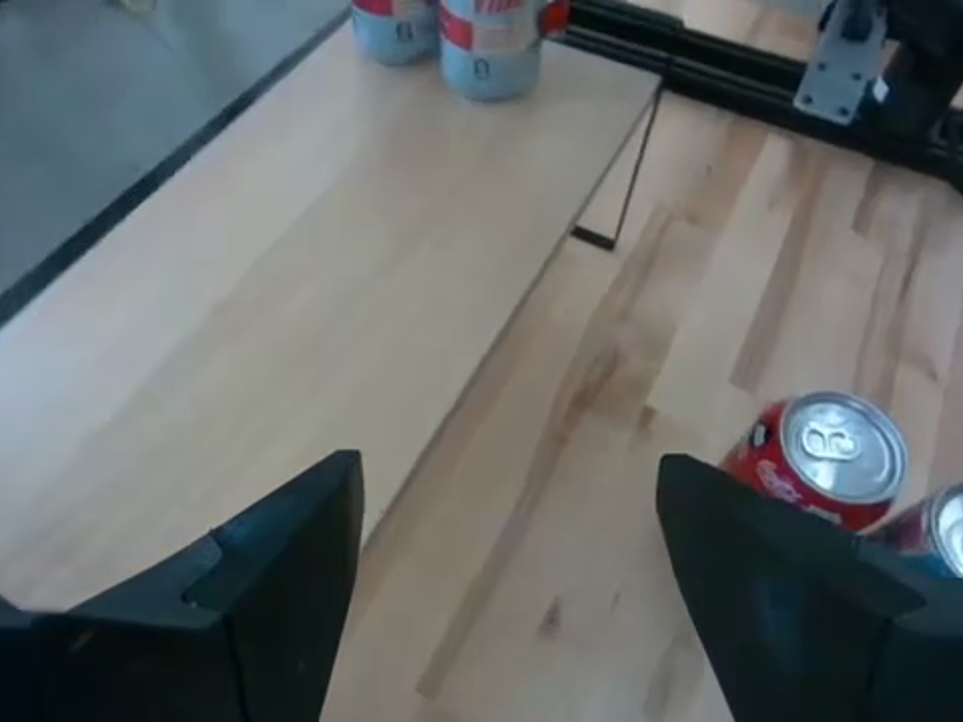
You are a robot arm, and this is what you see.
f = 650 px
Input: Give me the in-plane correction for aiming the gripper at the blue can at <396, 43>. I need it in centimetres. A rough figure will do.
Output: 4 cm left / 10 cm up
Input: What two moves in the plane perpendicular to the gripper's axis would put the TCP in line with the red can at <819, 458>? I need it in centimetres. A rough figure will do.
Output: 15 cm right / 8 cm down
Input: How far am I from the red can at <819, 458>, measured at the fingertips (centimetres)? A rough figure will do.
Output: about 23 cm
